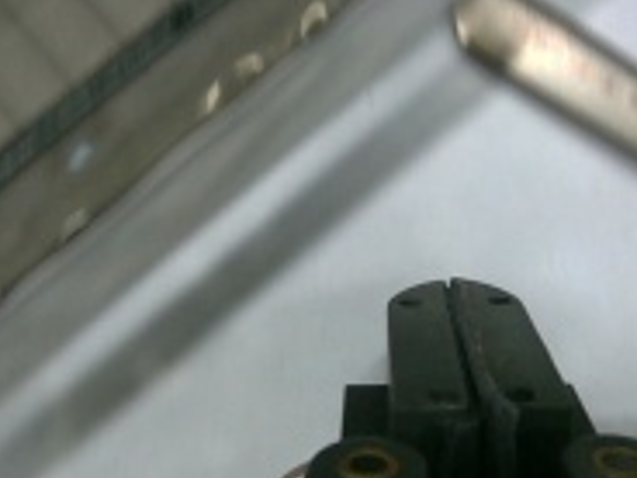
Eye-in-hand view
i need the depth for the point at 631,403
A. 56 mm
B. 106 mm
B
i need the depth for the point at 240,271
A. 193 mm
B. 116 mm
B
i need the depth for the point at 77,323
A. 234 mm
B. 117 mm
B
